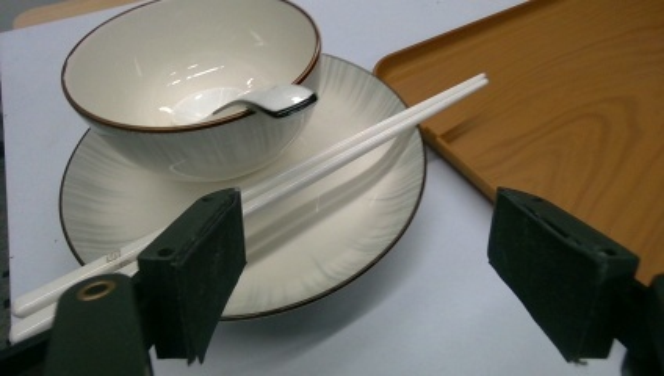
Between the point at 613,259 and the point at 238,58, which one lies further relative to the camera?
the point at 238,58

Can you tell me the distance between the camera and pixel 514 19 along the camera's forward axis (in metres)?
0.304

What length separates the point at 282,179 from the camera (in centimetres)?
16.2

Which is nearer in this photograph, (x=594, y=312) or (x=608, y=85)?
(x=594, y=312)

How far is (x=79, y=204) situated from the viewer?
0.521 ft

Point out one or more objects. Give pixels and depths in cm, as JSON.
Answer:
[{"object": "chopsticks", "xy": [329, 157], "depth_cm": 17.2}, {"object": "tray", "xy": [564, 118], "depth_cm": 22.8}, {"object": "plate", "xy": [376, 212], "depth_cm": 17.3}]

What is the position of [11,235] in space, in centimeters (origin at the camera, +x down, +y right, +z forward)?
(2.5, -17.0, 17.9)

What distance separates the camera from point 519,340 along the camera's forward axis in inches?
5.78

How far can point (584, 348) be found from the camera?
0.217ft

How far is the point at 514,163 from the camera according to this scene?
20.4 centimetres

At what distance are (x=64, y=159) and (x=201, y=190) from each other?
99mm

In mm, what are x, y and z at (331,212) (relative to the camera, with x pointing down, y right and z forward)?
(13, -1, 179)

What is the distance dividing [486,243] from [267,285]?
0.112 meters

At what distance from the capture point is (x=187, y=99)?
192 millimetres

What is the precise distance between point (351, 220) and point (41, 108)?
0.237 meters

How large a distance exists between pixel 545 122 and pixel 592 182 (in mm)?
51

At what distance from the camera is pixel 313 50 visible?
16.4 cm

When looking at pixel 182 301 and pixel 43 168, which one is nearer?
pixel 182 301
